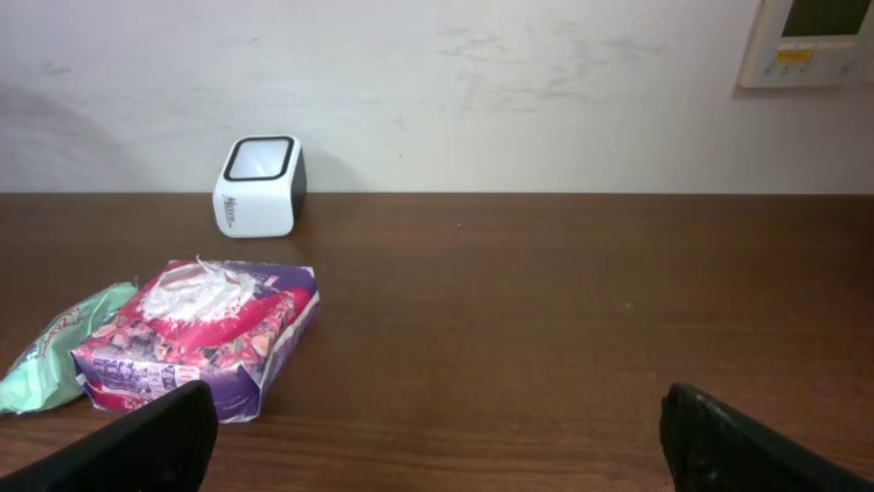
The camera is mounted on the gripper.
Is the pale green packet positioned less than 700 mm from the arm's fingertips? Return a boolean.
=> True
